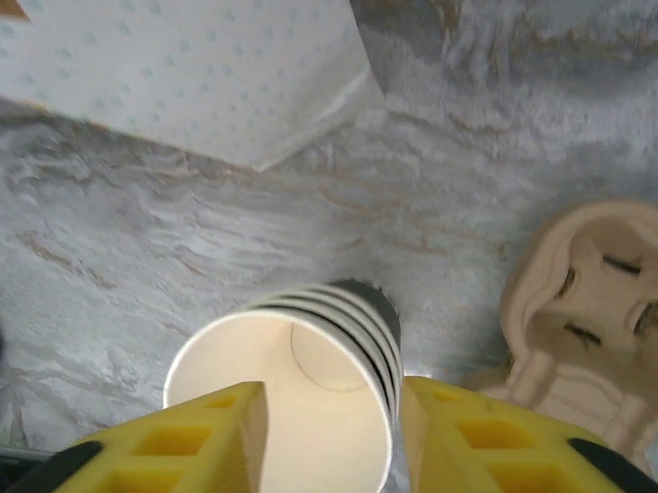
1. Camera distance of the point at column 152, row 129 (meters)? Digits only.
0.181
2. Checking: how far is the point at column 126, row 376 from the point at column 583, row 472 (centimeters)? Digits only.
39.2
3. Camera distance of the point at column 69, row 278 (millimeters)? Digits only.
375
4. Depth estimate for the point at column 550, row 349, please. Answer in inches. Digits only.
8.7
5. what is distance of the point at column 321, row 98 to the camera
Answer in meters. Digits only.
0.226
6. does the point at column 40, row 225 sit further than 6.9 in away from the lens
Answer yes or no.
yes
